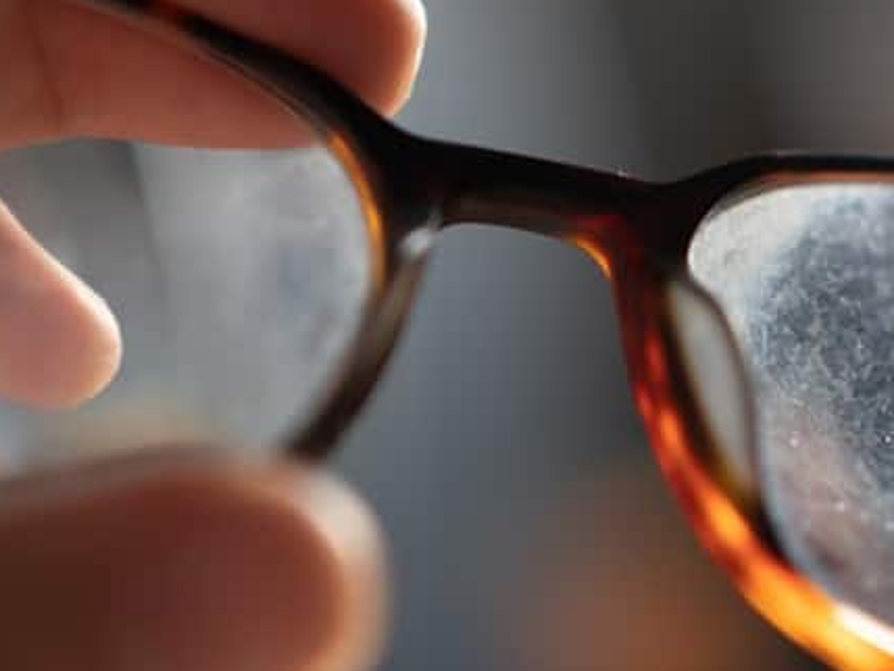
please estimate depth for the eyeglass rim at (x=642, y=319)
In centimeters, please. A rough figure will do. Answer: Roughly 14cm.
